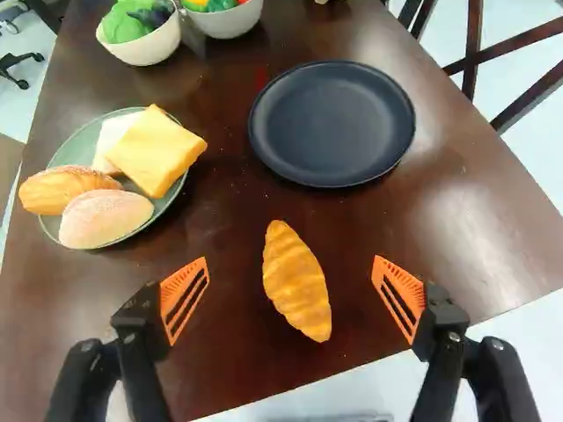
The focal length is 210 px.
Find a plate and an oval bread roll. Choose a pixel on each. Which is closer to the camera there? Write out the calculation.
Plate: at (331, 123), depth: about 34.0 cm
Oval bread roll: at (100, 215), depth: about 25.4 cm
Depths: 25.4 < 34.0
Answer: oval bread roll
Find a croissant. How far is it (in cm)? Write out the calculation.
Pixel: (292, 272)
Edges: (267, 228), (323, 340)
Apparent size = sqrt((323 - 267)^2 + (340 - 228)^2) = 125 px
Actual size: about 13.7 cm
Distance from the camera = focal length * actual size / apparent size = 210 * 13.7 / 125 = 23.0 cm
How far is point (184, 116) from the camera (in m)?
0.381
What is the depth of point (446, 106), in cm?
33.8
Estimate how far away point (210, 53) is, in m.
0.436
